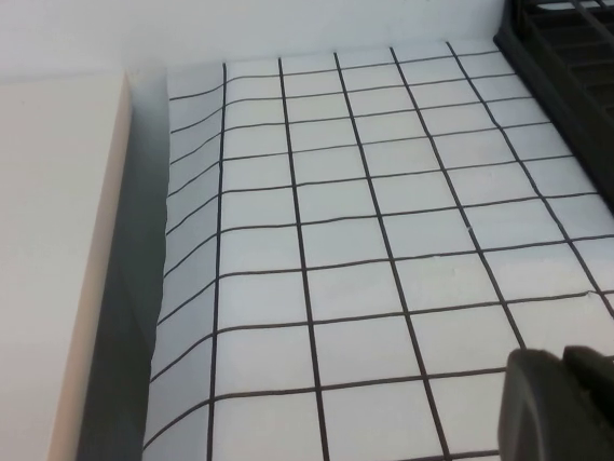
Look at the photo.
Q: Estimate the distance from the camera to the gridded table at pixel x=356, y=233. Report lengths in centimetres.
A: roughly 39.0 cm
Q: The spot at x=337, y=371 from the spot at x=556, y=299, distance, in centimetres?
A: roughly 12.0 cm
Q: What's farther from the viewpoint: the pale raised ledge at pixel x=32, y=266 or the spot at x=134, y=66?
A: the spot at x=134, y=66
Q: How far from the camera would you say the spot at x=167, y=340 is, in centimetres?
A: roughly 34.2 cm
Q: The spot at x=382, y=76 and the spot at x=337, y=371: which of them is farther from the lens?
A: the spot at x=382, y=76
